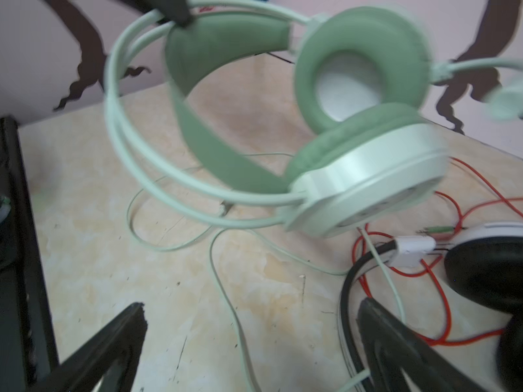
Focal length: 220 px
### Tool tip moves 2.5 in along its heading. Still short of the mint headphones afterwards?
No

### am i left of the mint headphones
Yes

